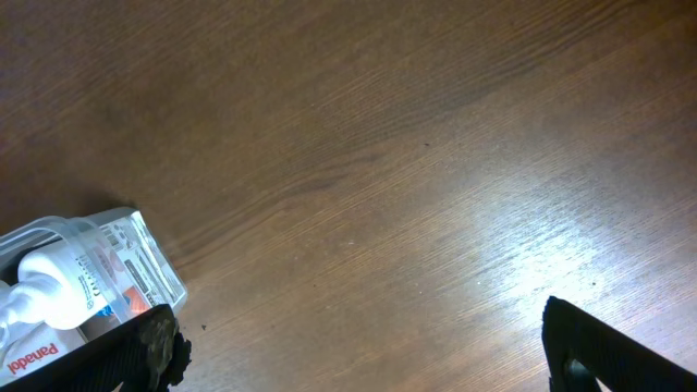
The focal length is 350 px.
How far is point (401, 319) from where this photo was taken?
1.186ft

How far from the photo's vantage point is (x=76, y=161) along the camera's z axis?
329 mm

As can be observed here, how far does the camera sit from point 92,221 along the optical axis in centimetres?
27.3

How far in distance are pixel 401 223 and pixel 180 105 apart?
9.17 inches

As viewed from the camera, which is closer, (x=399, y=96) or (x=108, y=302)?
(x=108, y=302)

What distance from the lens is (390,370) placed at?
372mm

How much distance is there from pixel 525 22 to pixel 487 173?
13.7 cm

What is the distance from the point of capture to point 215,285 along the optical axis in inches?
13.93

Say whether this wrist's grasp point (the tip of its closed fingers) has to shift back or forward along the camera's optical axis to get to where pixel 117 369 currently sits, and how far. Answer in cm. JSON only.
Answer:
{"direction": "back", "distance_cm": 2.3}

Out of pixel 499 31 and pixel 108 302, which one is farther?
pixel 499 31

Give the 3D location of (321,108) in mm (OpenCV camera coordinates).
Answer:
(-21, -79, 322)

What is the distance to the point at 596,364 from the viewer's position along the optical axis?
2.89 inches

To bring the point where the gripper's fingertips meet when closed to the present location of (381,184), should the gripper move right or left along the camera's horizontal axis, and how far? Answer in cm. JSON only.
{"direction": "right", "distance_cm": 3.5}

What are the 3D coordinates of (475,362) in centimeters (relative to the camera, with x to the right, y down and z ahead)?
(13.7, 17.6, 37.1)

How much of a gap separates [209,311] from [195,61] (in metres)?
0.243

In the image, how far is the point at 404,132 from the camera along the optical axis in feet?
1.070

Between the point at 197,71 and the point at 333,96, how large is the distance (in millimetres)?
124

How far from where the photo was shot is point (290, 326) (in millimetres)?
362

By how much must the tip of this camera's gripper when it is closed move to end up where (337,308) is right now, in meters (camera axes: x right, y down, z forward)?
(-0.008, 0.081, 0.264)

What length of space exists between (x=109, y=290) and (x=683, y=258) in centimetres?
52.0

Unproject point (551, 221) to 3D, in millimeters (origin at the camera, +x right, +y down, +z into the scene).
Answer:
(201, 26, 343)

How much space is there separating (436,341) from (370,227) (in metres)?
0.142

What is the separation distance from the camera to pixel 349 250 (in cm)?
34.8

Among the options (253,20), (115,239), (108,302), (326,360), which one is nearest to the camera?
(108,302)

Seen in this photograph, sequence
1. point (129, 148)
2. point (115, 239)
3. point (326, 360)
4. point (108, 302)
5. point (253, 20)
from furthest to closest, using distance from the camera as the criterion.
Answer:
point (326, 360)
point (129, 148)
point (253, 20)
point (115, 239)
point (108, 302)

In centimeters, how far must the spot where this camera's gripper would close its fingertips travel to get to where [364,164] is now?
24.6
